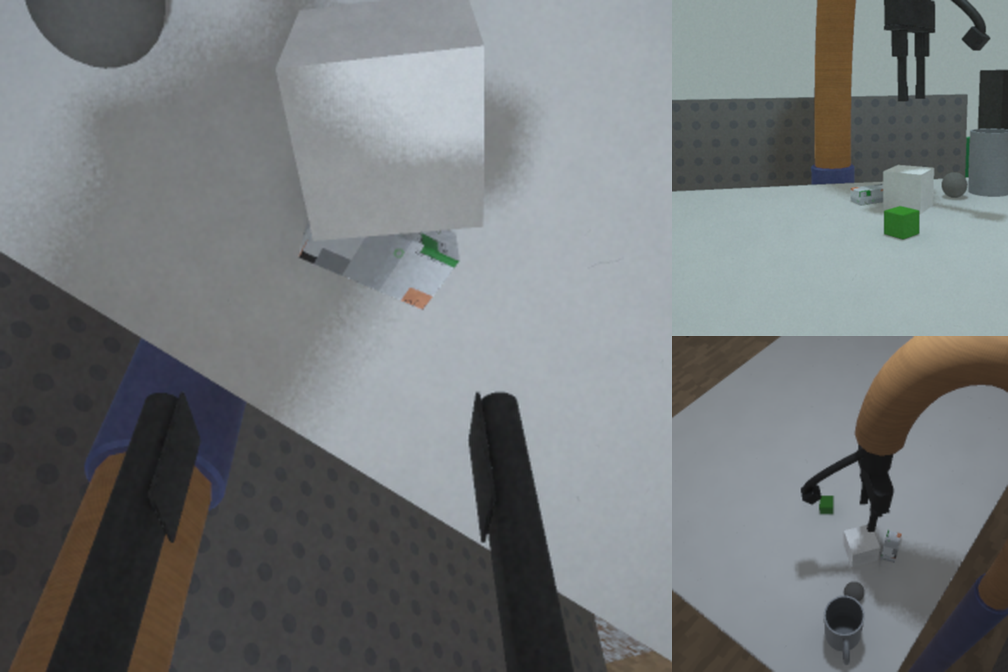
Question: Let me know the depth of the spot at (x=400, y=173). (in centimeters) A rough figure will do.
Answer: Approximately 20 cm

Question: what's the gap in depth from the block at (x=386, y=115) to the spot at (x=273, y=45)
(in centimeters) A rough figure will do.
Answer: Approximately 5 cm

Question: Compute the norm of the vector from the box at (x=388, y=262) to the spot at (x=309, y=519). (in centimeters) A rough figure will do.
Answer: Approximately 61 cm

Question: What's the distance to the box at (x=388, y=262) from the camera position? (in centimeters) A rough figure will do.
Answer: Approximately 27 cm

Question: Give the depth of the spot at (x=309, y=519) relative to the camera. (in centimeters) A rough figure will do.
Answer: Approximately 80 cm

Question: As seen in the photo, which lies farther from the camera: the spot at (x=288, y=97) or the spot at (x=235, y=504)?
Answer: The spot at (x=235, y=504)

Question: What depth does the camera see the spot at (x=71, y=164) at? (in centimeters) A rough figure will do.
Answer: Approximately 27 cm

